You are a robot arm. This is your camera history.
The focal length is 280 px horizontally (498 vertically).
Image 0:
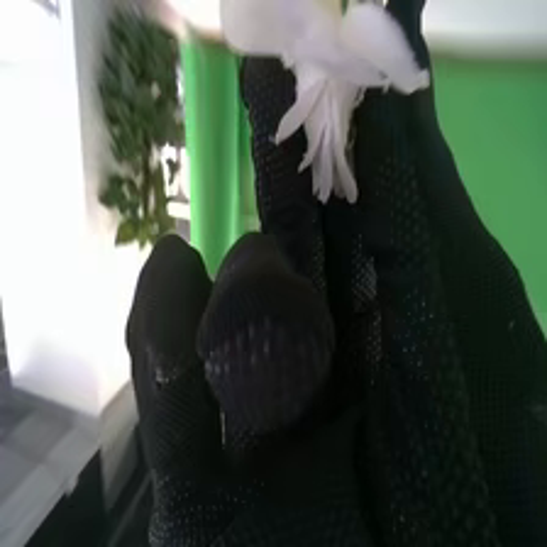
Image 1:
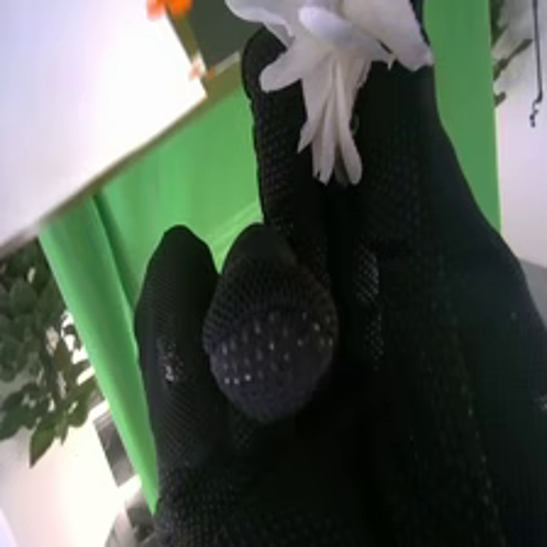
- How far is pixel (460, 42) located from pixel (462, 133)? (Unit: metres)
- Approximately 0.19 m.
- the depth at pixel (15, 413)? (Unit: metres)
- Approximately 2.17 m.
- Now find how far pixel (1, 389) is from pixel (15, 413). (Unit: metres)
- Approximately 0.15 m.
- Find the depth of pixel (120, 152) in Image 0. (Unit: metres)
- Approximately 2.38 m.
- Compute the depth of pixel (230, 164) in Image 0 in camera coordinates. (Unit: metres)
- Approximately 1.16 m.
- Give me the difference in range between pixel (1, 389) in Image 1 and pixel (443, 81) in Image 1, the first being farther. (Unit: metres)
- Approximately 1.05 m.
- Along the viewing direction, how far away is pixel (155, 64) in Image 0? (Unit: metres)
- Approximately 2.40 m.
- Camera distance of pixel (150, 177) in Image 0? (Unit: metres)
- Approximately 2.58 m.
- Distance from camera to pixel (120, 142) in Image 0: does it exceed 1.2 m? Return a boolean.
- True
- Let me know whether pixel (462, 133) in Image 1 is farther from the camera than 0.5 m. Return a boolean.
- True
